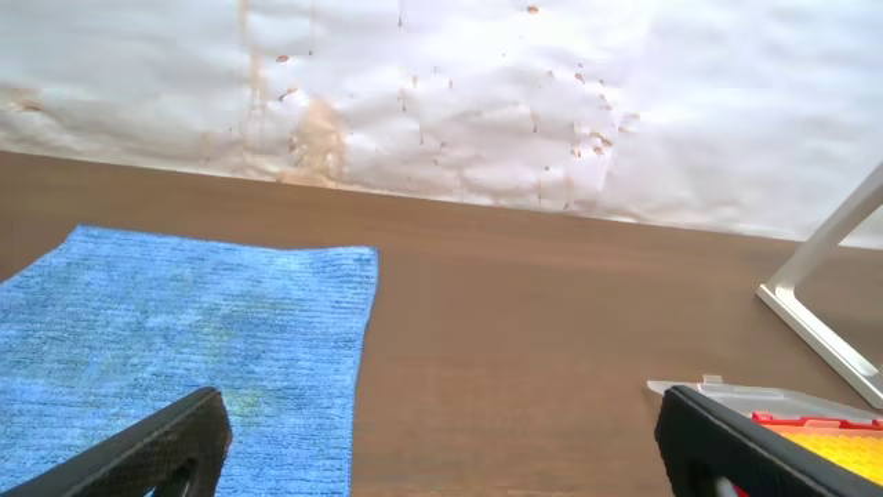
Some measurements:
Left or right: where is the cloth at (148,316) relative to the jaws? Left
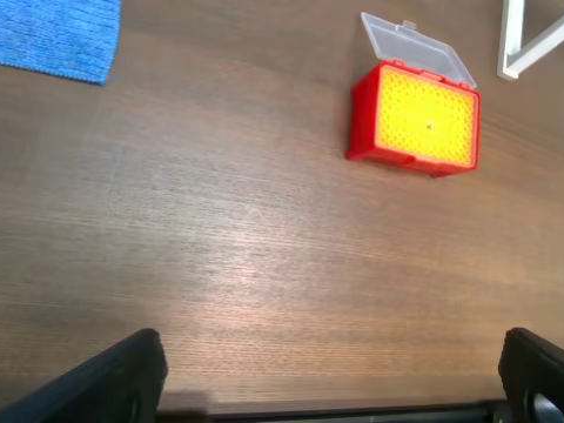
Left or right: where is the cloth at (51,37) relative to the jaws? Left
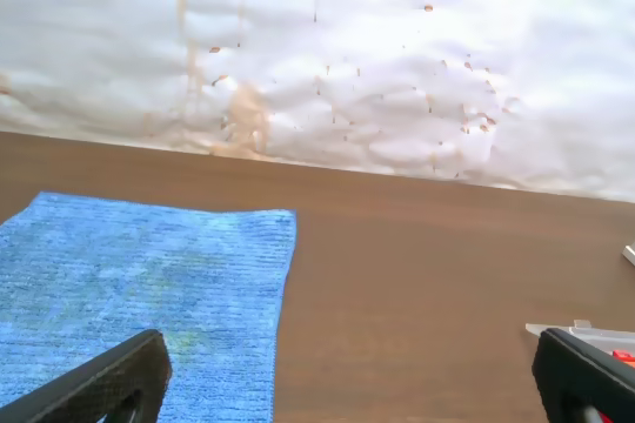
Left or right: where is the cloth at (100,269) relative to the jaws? Left
